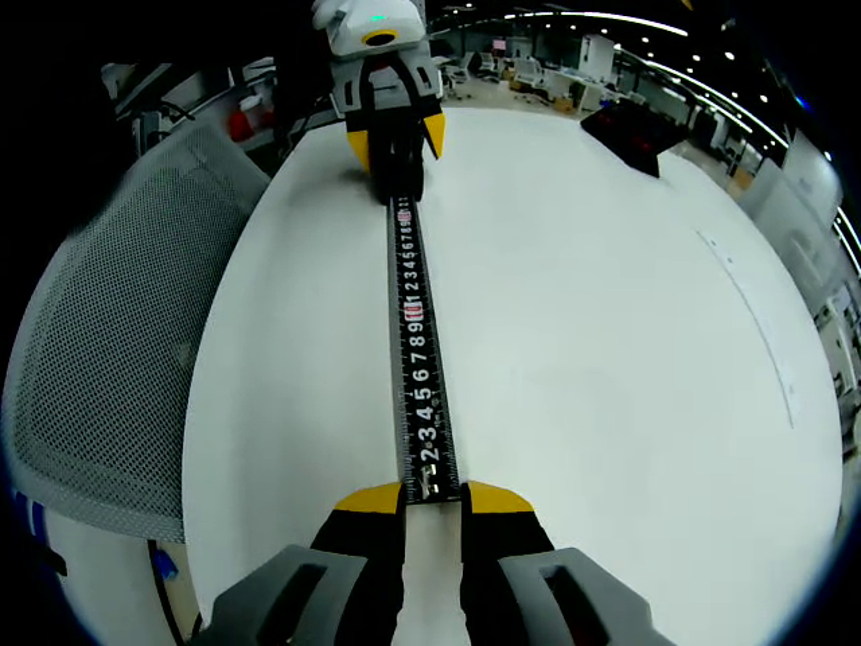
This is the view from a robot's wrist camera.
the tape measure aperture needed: 27 mm
